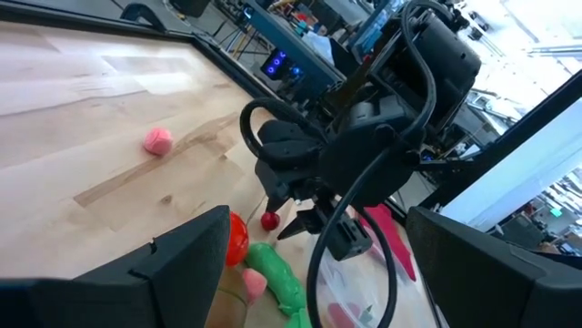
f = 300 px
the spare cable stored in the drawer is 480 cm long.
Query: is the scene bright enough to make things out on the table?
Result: yes, it's well lit and the things on the table are easy to see.
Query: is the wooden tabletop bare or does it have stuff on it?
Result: it has stuff on it
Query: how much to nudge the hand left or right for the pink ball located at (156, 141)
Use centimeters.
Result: Left: 18cm.
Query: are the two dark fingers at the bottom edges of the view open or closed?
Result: they're open, with a wide gap between them.
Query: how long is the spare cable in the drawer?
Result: 480 cm
